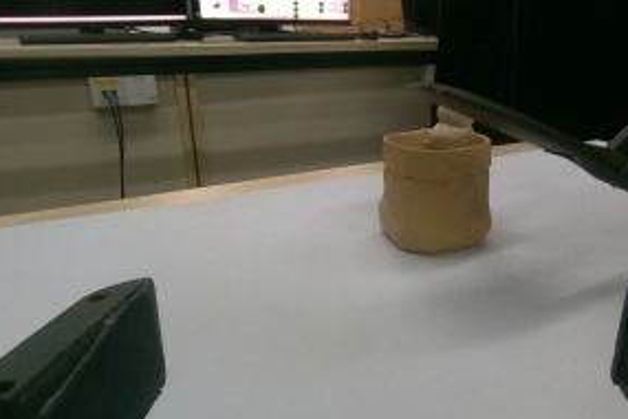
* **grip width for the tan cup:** 2.9 inches
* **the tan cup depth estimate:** 13.2 inches
